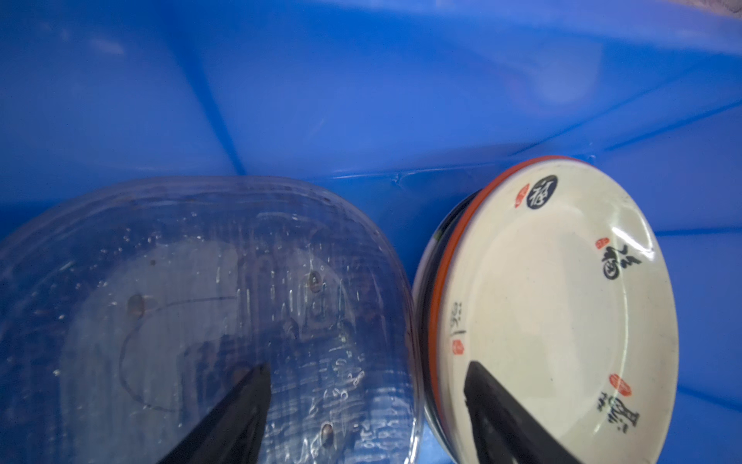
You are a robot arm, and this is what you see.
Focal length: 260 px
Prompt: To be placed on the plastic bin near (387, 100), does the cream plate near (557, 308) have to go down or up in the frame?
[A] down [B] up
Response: [B] up

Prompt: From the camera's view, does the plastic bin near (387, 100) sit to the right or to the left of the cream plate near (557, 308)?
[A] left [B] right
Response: [A] left

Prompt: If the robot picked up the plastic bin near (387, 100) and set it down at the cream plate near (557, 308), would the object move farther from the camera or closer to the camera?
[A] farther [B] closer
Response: [A] farther

